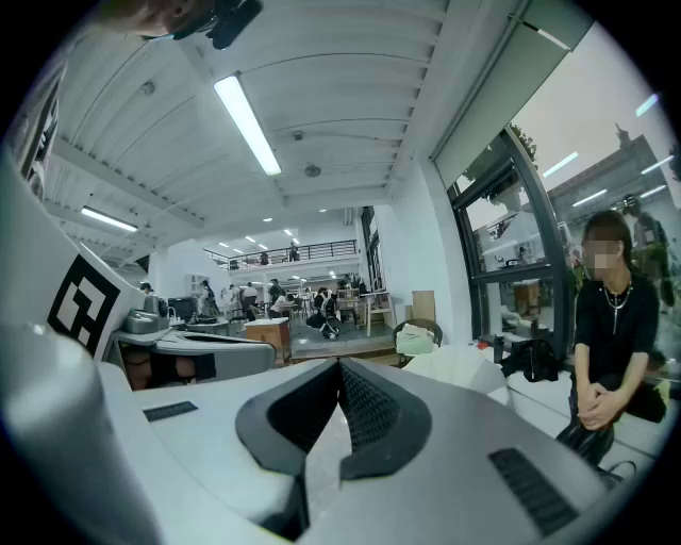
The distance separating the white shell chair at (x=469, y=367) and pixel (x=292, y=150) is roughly 2.86 m.
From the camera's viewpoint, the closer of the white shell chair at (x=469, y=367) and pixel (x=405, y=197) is the white shell chair at (x=469, y=367).
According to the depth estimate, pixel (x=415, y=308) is 2.30 m from the camera.
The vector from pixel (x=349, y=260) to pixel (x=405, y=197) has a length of 2.73 m.
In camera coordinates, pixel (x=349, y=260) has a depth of 4.68 m.
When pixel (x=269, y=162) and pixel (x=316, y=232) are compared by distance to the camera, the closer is pixel (x=269, y=162).
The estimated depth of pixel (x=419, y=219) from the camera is 1.87 m.
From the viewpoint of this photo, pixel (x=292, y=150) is 1.63 m away.
